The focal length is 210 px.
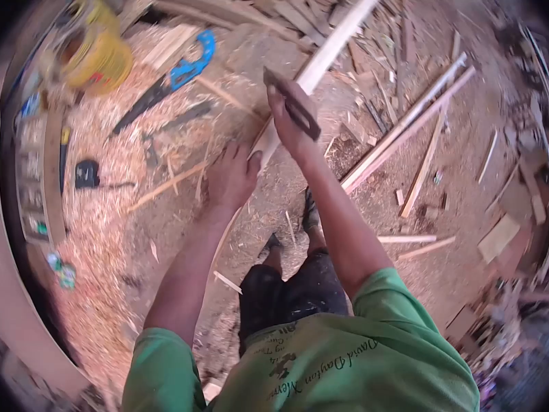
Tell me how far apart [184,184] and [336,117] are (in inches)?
15.70

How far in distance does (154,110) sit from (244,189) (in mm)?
314

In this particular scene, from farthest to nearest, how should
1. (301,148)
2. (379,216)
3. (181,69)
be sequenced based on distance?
(379,216), (181,69), (301,148)

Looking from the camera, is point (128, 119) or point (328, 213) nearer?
point (328, 213)

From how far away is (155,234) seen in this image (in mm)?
474

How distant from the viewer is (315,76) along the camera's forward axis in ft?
1.369

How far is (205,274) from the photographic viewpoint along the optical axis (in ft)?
1.070

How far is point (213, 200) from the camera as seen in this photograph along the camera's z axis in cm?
40.9

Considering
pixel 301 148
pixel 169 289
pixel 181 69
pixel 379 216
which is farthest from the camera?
pixel 379 216

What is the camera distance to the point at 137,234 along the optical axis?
46.4 cm

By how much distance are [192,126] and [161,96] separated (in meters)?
0.125

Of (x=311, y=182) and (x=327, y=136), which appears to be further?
(x=327, y=136)

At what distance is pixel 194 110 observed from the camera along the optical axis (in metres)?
0.427

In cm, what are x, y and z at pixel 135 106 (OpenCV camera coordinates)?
(-35.4, -25.4, 40.6)

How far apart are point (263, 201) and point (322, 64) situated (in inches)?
14.49

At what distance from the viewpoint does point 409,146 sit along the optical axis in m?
1.226

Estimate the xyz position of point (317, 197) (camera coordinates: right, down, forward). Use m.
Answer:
(0.072, -0.014, 0.347)

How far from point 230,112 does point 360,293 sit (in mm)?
439

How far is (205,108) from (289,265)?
3.558 feet

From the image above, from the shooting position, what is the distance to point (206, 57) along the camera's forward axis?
400mm

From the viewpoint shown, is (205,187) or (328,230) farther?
(205,187)

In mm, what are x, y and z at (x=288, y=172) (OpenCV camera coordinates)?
(33, -79, 496)

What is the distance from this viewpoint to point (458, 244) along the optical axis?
1.389 m
